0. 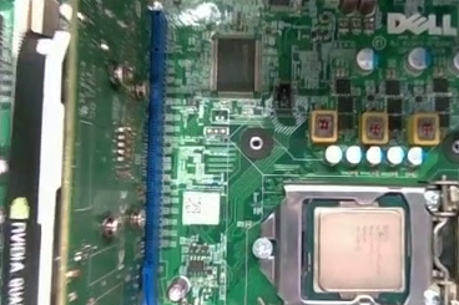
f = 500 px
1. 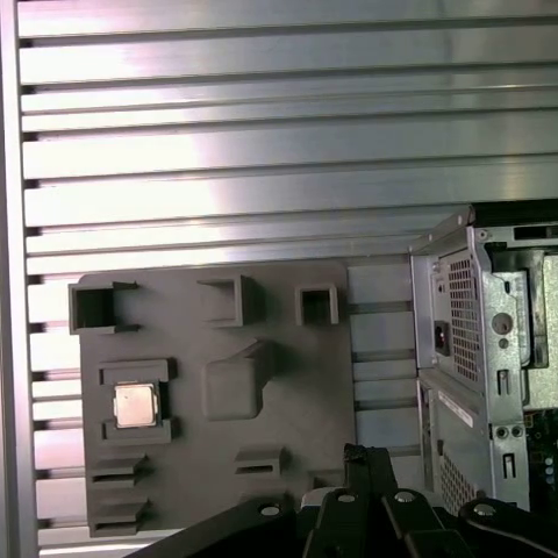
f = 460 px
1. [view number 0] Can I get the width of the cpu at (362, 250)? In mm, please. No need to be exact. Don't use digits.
Thirty-two millimetres
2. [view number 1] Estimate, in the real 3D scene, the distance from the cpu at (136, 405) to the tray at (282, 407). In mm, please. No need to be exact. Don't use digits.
One hundred fourteen millimetres
